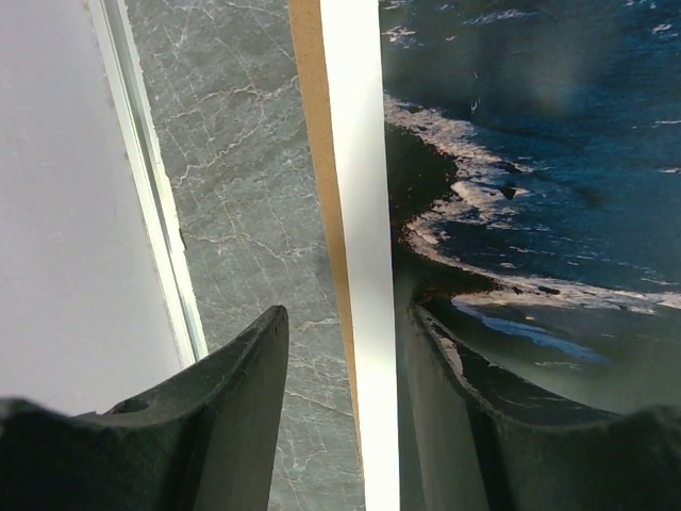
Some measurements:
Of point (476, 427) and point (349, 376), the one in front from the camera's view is point (476, 427).
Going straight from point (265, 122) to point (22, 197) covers 14.6 cm.
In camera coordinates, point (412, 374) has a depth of 13.7 cm.
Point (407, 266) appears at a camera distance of 14.5 cm.
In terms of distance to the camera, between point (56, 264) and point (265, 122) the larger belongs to point (56, 264).
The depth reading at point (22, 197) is 22.3 cm.
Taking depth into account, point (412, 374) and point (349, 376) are 4.6 cm apart.
